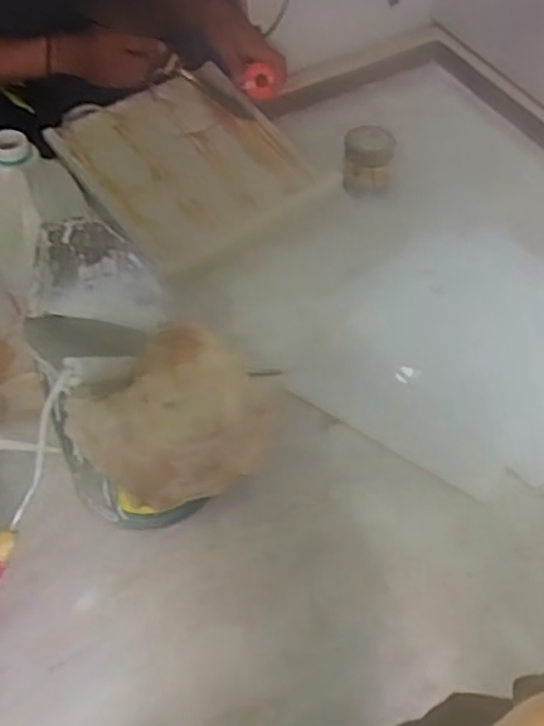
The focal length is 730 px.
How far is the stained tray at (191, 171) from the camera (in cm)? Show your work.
Opposite edges: (44, 133), (339, 181)
Real span ≈ 41.4 cm
Apparent span = √((339 − 44)² + (181 − 133)²) = 299 px
Depth = focal length × real span / apparent span = 730 × 41.4 / 299 = 101.1 cm
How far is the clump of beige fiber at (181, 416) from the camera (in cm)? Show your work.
Opposite edges: (94, 468), (243, 362)
Real span ≈ 16.0 cm
Apparent span = √((243 − 94)² + (468 − 362)²) = 183 px
Depth = focal length × real span / apparent span = 730 × 16.0 / 183 = 63.8 cm
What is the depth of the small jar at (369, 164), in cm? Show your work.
Opposite edges: (369, 125), (369, 194)
Real span ≈ 9.9 cm
Apparent span = 194 − 125 = 69 px
Depth = focal length × real span / apparent span = 730 × 9.9 / 69 = 104.7 cm
